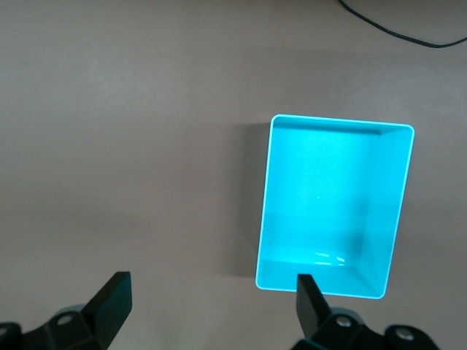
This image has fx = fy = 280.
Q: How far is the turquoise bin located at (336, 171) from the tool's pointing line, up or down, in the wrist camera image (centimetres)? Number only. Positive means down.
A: -2.3
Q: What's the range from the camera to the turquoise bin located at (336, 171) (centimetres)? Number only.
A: 55.3
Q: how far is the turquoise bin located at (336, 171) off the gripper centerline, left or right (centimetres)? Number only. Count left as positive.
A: -21.3
